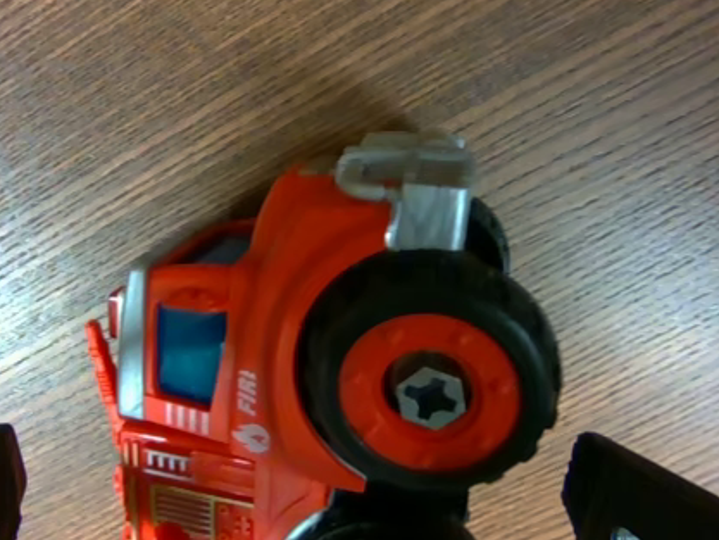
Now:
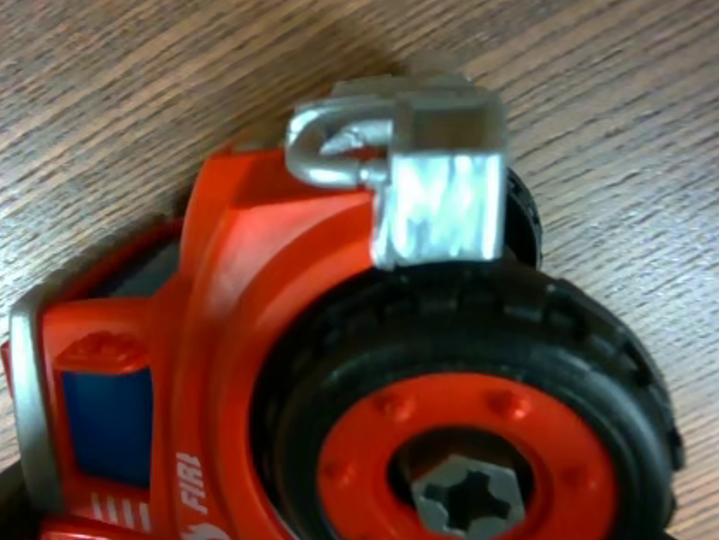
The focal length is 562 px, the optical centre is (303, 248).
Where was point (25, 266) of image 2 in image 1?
[114, 266]
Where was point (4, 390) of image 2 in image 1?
[90, 365]
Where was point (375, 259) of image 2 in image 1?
[387, 244]
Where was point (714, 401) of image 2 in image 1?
[672, 390]
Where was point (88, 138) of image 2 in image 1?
[169, 168]
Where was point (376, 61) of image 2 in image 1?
[389, 113]
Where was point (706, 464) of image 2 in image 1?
[669, 447]
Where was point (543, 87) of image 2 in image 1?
[519, 132]
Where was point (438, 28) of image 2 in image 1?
[437, 88]
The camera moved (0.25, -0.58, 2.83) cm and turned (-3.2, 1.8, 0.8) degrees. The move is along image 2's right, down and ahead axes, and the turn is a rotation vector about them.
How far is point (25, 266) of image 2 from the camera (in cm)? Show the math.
In image 1: (114, 266)
Lens distortion: small
Without the rotation = (114, 266) rotated by (3.2, -1.8, -0.8) degrees = (94, 237)
Shift in x = 94 − 25 = 69 px
Pixels from centre = 94 − 303 = -209 px
Depth = (focal length × move right − pixels from centre × move ahead) / shift = (562 × 0.25 − (-209) × 2.83) / 69 = (140.5 − (-591.47)) / 69 = 731.97 / 69 = 10.6 cm
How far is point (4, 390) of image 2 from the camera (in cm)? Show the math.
In image 1: (90, 365)
Lens distortion: small
Without the rotation = (90, 365) rotated by (3.2, -1.8, -0.8) degrees = (73, 337)
Shift in x = 73 − 4 = 69 px
Pixels from centre = 73 − 303 = -230 px
Depth = (focal length × move right − pixels from centre × move ahead) / shift = (562 × 0.25 − (-230) × 2.83) / 69 = (140.5 − (-650.9)) / 69 = 791.4 / 69 = 11.5 cm
